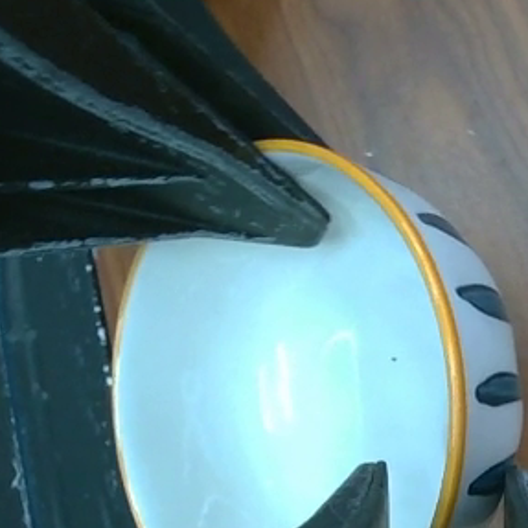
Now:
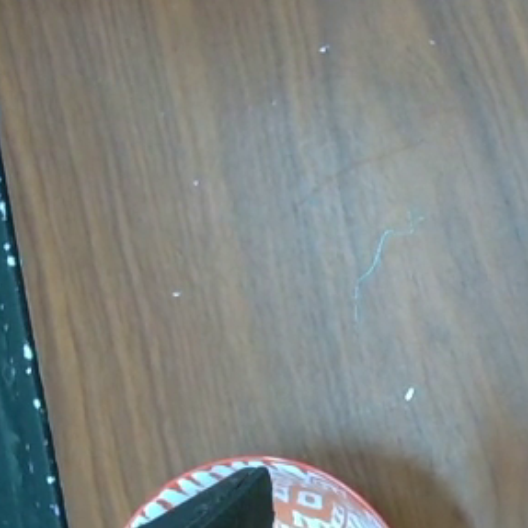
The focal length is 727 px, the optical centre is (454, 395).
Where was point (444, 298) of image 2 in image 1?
hidden
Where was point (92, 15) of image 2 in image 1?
hidden
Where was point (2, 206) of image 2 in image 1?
[102, 333]
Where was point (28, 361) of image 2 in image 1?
hidden
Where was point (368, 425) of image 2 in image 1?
hidden
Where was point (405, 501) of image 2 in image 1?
out of view
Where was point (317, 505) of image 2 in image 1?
out of view
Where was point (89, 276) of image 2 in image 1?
hidden
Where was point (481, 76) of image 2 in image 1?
[521, 158]
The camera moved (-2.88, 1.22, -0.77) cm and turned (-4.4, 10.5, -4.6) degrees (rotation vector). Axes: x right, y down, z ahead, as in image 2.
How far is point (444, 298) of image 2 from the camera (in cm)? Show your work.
Same point in image 1: hidden, so can't triangulate
Estimated depth: about 29.5 cm
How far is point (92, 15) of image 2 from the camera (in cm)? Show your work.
Same point in image 1: hidden, so can't triangulate
Estimated depth: about 32.0 cm
